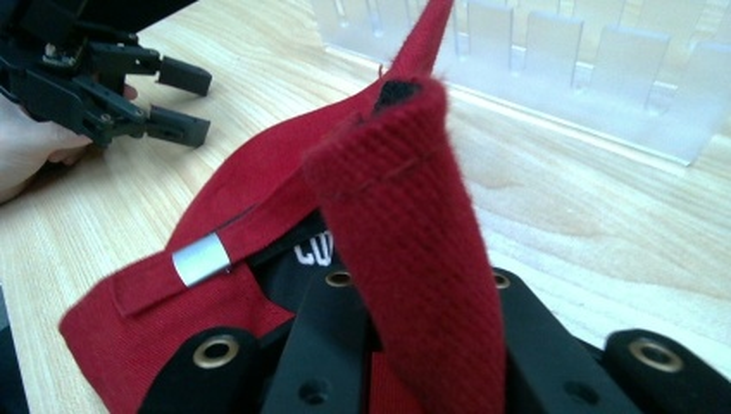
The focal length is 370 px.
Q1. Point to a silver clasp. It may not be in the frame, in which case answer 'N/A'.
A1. (200, 257)

